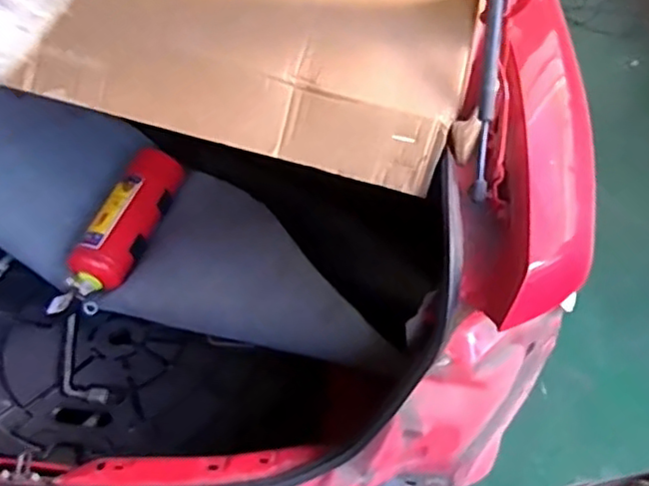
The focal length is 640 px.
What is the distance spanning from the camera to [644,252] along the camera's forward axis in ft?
7.19

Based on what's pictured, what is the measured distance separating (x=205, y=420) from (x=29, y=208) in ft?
1.95

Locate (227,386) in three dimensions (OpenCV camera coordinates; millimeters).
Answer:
(-181, 268, 1192)

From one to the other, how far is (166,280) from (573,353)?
1222 mm

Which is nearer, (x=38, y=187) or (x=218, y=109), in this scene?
(x=218, y=109)

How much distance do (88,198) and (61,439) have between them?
50.4 cm

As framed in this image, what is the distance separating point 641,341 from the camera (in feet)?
6.28

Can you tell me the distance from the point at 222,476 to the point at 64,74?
1.870 ft

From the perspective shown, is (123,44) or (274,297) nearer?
(123,44)

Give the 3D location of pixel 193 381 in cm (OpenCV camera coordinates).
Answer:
(-24.3, 25.8, 119.3)

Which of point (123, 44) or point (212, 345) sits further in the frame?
point (212, 345)

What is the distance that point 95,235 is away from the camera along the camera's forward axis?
1250mm

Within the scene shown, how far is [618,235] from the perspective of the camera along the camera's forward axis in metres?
2.24

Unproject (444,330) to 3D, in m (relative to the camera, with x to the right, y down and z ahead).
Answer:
(0.146, 0.106, 0.763)

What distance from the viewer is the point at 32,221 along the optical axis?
137.0 centimetres

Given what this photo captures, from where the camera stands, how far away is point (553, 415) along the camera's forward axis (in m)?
1.61

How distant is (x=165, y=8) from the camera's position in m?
0.80

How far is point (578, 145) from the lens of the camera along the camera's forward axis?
0.90 metres

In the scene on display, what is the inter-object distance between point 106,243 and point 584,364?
1342 millimetres

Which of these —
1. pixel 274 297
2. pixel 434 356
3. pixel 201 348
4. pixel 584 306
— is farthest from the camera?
pixel 584 306

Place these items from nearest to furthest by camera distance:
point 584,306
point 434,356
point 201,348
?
point 434,356, point 201,348, point 584,306

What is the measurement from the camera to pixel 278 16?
821 mm

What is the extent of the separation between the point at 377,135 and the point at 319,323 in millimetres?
405
